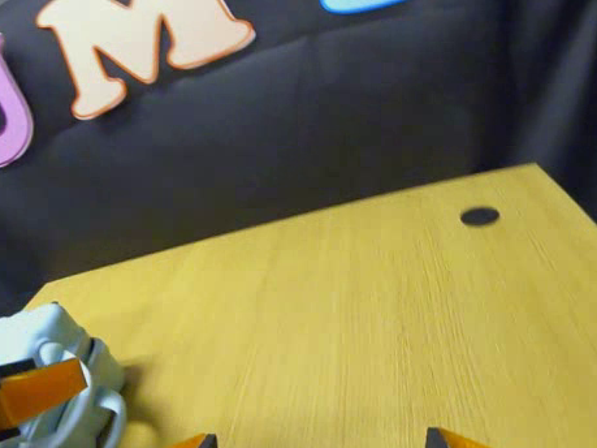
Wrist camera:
far object the spot at pixel (255, 246) vs the spot at pixel (173, 323) ... the spot at pixel (255, 246)
farther one between the spot at pixel (323, 388) and the spot at pixel (526, 93) ... the spot at pixel (526, 93)
camera-to-spot at pixel (485, 14) distance ... 21.1in
deeper object, the spot at pixel (318, 90) vs the spot at pixel (353, 352) ... the spot at pixel (318, 90)
